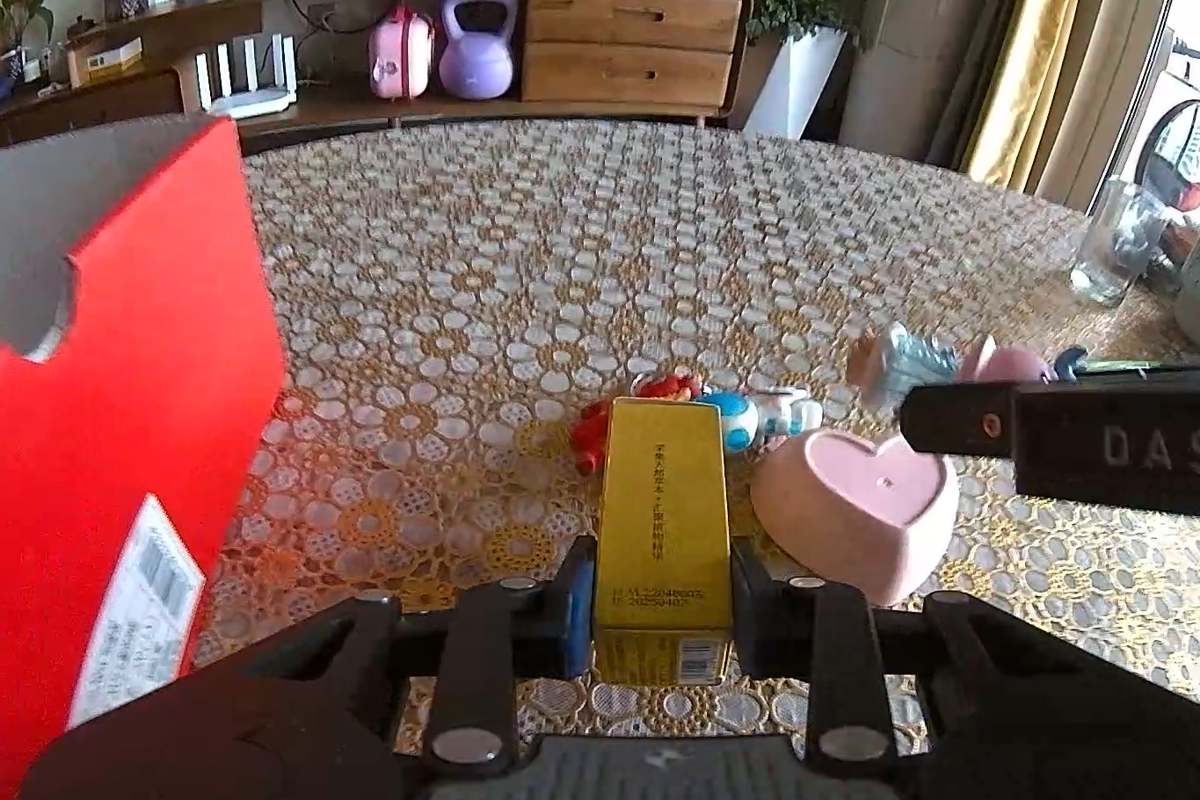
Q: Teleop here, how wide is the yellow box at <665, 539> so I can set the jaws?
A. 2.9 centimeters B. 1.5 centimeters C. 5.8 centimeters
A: A. 2.9 centimeters
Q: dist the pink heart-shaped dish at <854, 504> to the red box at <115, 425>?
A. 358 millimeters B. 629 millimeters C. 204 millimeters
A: C. 204 millimeters
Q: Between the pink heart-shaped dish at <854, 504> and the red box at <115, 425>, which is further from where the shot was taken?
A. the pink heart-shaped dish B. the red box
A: A. the pink heart-shaped dish
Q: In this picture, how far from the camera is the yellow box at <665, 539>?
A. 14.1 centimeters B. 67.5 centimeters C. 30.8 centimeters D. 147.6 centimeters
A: A. 14.1 centimeters
